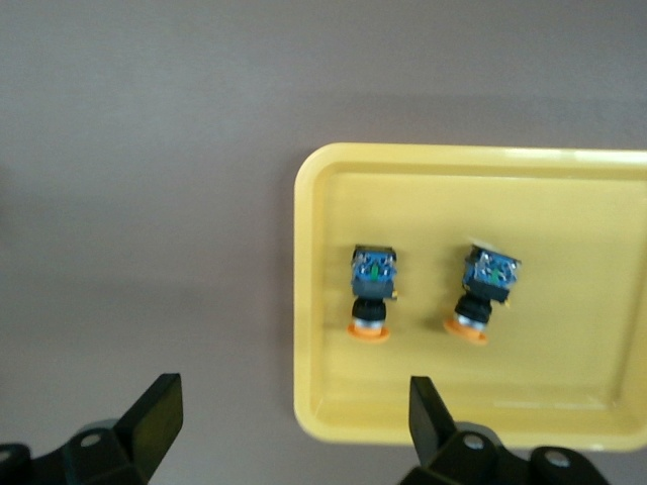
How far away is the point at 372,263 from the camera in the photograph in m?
0.318

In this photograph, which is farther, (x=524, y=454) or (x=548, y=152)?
(x=524, y=454)

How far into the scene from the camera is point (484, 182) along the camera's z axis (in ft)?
1.081

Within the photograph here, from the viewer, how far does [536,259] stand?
343 millimetres

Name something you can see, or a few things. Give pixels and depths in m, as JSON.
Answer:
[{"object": "yellow tray", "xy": [567, 202], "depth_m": 0.331}]

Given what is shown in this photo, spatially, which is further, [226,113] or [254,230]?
[254,230]

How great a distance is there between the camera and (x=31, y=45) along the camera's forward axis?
1.033 ft

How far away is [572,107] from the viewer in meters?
0.314

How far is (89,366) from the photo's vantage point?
0.379 meters

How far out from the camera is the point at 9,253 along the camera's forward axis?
0.355 metres

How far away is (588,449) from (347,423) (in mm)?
220

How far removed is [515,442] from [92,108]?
0.472m

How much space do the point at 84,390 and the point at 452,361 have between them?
362 mm

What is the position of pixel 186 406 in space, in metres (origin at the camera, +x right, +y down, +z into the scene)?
(-0.139, 0.162, 0.387)

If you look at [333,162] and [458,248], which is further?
[458,248]

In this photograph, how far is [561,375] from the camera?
368 mm

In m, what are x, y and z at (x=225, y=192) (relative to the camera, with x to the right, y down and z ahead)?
(-0.086, -0.045, 0.338)

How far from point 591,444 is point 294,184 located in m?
0.354
